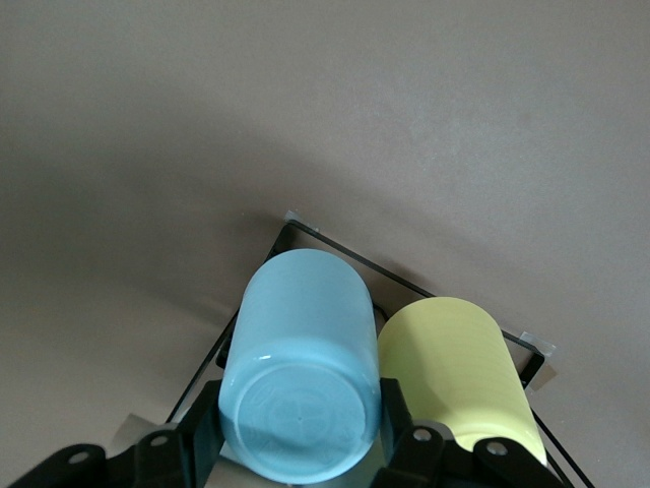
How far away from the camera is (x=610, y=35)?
10.28 inches

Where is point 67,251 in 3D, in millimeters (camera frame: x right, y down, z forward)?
(-203, 2, 305)

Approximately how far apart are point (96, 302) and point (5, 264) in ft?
0.247

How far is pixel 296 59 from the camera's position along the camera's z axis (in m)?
0.268

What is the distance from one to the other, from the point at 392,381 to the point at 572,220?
22.4cm

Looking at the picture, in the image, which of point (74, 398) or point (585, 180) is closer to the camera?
point (585, 180)

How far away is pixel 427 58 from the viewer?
0.266 metres

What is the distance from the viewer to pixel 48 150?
28.6 cm

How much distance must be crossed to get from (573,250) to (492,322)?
13.3 cm

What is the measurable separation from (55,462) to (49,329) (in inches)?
10.72

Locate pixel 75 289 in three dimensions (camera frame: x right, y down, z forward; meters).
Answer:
(-0.202, 0.033, 0.312)

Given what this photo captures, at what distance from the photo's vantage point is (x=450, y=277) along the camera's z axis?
0.305 metres

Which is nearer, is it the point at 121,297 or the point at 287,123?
the point at 287,123

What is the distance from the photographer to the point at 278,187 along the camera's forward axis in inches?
11.41

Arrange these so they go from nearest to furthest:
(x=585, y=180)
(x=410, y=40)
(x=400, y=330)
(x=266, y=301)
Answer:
(x=266, y=301)
(x=400, y=330)
(x=410, y=40)
(x=585, y=180)

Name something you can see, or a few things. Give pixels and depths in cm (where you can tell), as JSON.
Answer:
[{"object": "light blue cup", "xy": [300, 376], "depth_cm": 13.0}, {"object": "black wire rack", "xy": [305, 232]}, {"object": "yellow cup", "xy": [457, 366], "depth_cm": 17.9}]

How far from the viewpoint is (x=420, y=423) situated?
12.2 cm

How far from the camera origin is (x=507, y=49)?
0.264 metres
